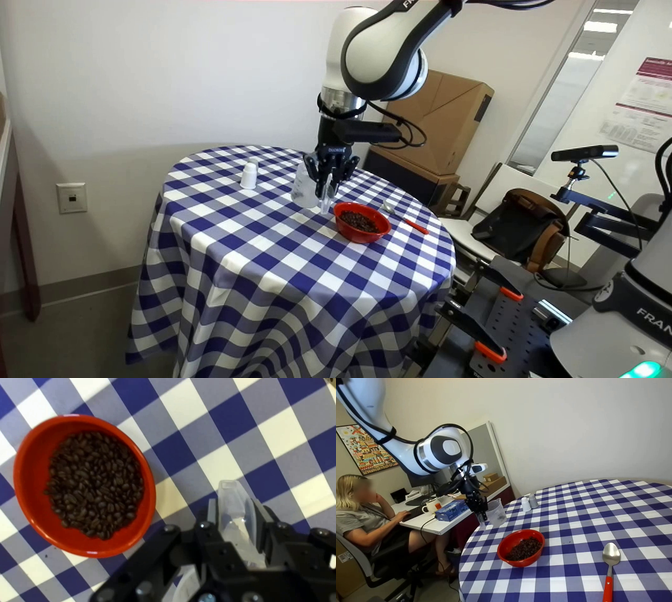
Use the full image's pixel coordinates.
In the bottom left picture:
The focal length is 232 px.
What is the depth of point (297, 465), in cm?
28.4
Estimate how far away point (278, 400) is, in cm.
26.7
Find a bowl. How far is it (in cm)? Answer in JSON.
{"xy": [37, 485], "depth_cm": 29.4}
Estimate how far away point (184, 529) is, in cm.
32.6
